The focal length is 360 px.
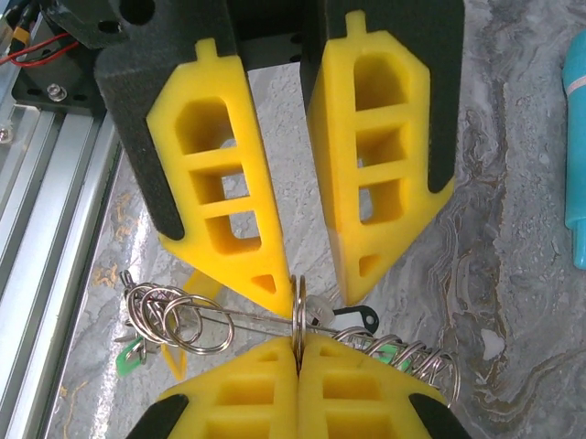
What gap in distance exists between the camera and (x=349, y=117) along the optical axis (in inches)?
2.80

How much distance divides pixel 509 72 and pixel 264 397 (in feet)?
1.32

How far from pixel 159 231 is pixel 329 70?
4.8 cm

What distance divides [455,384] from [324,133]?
23.4 centimetres

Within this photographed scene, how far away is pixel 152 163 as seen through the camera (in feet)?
0.23

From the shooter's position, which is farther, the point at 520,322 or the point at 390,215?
the point at 520,322

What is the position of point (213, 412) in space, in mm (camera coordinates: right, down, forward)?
(-13, 32, 59)

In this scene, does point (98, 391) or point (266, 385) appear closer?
point (266, 385)

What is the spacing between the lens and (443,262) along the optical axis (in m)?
0.28

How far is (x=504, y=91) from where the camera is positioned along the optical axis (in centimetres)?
34.4

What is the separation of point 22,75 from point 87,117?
0.06 meters

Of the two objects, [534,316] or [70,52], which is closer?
[534,316]

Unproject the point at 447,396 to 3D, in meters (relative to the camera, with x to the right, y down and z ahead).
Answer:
(0.105, 0.122, 0.244)

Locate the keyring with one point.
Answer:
[296,306]

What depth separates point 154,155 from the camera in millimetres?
71

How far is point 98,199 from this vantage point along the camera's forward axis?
0.27m

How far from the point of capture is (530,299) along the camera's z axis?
275 mm

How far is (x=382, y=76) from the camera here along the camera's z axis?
0.240 ft
